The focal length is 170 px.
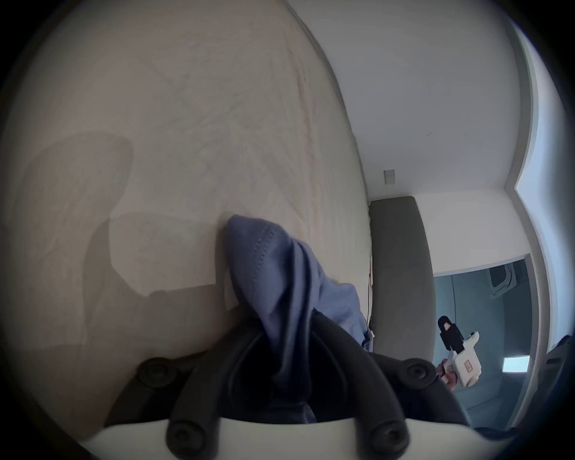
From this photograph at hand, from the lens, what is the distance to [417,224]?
120.7 cm

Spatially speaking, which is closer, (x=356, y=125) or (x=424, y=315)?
(x=424, y=315)

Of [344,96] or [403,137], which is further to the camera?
[403,137]

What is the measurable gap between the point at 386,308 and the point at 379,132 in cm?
131.1

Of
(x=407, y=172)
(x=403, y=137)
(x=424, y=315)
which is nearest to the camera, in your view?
(x=424, y=315)

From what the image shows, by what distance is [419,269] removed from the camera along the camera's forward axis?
1.016 meters

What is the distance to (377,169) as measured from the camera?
1326 mm

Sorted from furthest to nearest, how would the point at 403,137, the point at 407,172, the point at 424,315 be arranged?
the point at 407,172 → the point at 403,137 → the point at 424,315

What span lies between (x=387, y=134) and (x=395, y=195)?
68.1 centimetres

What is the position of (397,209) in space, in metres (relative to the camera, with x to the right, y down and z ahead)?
(1.037, -0.200, 1.389)

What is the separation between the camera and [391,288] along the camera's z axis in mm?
1060

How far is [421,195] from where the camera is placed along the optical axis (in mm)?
1373

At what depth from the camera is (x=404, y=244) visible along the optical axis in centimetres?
118.6

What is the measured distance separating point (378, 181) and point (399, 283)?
3.085 feet

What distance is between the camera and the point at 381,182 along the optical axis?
1.418m

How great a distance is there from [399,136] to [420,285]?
3.745 ft

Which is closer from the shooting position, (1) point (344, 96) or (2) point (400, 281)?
(1) point (344, 96)

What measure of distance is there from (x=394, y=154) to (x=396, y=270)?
946 millimetres

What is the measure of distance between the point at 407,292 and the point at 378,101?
137.6 centimetres

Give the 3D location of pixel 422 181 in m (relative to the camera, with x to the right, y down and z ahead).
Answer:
(1.291, -0.478, 1.250)

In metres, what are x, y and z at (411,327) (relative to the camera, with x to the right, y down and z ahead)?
(0.837, 0.656, 0.830)

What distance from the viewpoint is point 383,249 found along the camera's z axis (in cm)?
126.3

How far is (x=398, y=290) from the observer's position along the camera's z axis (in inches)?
40.22
